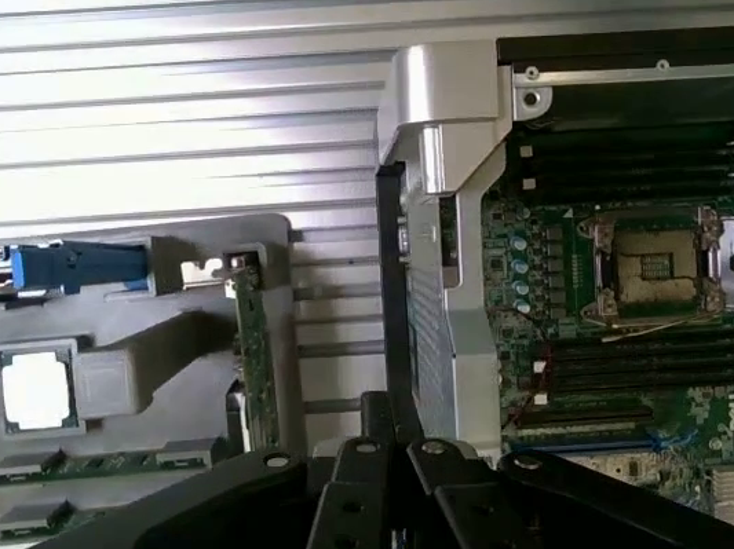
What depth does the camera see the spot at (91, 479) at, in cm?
Its depth is about 33.7 centimeters.
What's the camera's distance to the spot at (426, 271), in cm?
26.2 centimeters.
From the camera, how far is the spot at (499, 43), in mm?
About 202 millimeters from the camera.
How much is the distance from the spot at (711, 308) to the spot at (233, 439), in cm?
My estimate is 31.7 centimeters.
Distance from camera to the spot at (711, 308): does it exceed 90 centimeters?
no
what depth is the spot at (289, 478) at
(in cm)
Approximately 10.1 centimeters.
